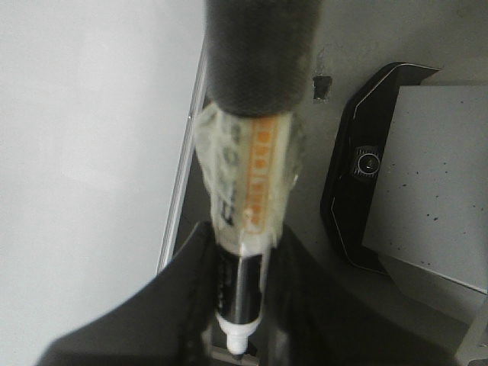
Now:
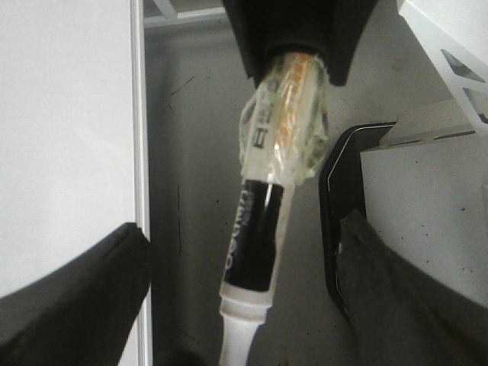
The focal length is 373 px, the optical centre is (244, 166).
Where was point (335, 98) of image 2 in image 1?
[388, 28]
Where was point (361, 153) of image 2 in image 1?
[401, 87]
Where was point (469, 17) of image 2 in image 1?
out of view
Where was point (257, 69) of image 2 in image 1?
moved
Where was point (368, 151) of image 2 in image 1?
[408, 87]
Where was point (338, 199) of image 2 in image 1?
[361, 128]
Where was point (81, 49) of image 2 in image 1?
out of view
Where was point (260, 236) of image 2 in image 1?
moved
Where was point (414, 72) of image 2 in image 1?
[475, 24]
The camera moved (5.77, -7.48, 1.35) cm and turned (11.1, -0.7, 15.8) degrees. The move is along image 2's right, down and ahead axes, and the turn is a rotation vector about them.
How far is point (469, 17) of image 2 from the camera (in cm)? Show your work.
Match in image 1: out of view, so can't triangulate
Depth ≈ 35.5 cm
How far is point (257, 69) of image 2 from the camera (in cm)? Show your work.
Match in image 1: it moved, so can't triangulate
Depth ≈ 11.9 cm
